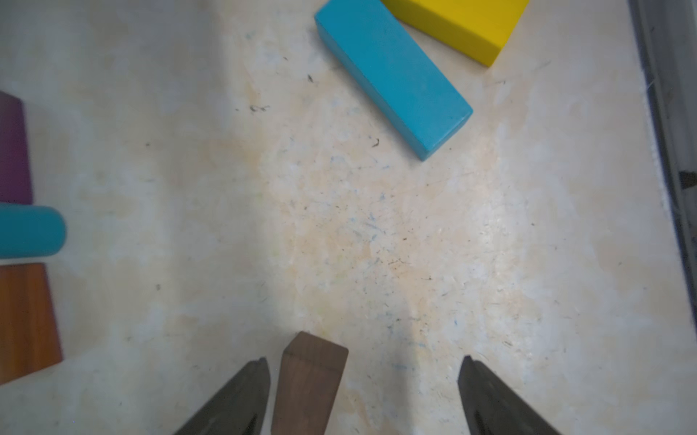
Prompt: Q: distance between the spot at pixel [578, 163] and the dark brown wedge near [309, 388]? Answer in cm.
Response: approx 16.4 cm

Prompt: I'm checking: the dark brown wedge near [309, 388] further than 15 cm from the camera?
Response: Nope.

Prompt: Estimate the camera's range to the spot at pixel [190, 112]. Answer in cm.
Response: 13.8 cm.

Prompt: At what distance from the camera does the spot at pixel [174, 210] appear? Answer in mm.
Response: I'd say 138 mm.

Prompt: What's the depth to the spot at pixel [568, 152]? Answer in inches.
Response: Approximately 4.8 in.

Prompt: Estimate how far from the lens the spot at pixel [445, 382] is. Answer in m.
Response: The camera is 0.125 m from the spot at pixel [445, 382].

